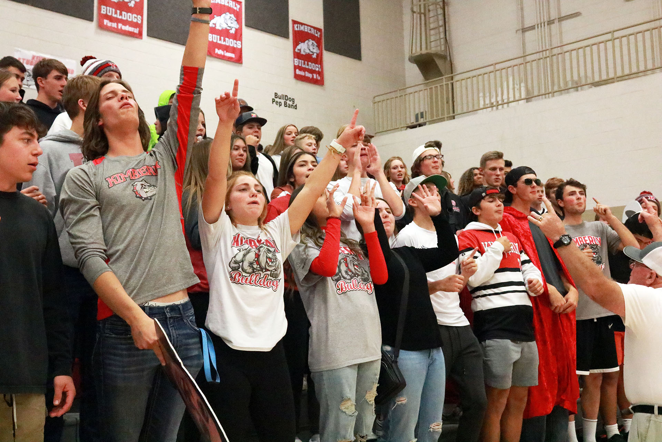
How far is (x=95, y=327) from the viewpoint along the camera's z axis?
236cm

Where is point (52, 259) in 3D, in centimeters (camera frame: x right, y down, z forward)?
(-93, 13, 202)

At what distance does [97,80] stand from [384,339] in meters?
1.84

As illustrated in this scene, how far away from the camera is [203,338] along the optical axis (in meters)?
2.06

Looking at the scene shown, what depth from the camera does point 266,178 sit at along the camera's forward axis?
427cm

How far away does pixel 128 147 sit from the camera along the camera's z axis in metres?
2.19

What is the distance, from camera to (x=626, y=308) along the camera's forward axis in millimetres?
2424

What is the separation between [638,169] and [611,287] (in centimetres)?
629

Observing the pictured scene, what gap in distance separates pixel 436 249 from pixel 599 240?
6.37 ft

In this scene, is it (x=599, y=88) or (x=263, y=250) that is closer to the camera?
(x=263, y=250)

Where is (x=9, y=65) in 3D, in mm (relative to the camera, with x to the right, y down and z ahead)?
(-2181, -1055, 4090)

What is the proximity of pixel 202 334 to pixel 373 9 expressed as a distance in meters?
10.9

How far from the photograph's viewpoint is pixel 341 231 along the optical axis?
320 centimetres

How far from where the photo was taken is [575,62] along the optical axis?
10078mm

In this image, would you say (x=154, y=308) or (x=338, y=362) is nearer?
(x=154, y=308)

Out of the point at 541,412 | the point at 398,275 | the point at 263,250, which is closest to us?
the point at 263,250

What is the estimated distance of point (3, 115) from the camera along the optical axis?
2.04 metres

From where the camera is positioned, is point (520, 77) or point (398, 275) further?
point (520, 77)

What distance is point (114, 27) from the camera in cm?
803

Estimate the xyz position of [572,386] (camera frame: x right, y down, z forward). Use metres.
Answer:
(1.56, 1.07, 3.90)

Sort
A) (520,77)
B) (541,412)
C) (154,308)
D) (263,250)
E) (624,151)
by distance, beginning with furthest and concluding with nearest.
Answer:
(520,77)
(624,151)
(541,412)
(263,250)
(154,308)

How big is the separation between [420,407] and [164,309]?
1.68 meters

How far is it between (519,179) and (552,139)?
16.2 feet
